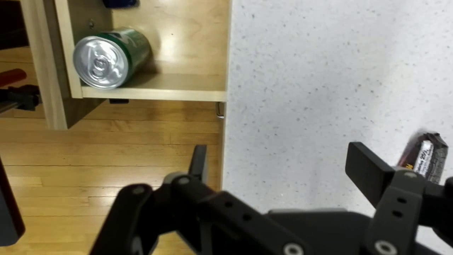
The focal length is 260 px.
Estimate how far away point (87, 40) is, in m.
0.25
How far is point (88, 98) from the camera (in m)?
0.32
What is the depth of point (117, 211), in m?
0.09
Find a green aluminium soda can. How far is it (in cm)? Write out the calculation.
Position in the image: (110, 52)
Endpoints: (105, 32), (120, 85)
Size in the image = √((120 - 105)² + (85 - 32)²) = 55 px
Actual size ≈ 5.3 cm
Depth = focal length · actual size / size in the image = 260 · 5.3 / 55 = 25.1 cm
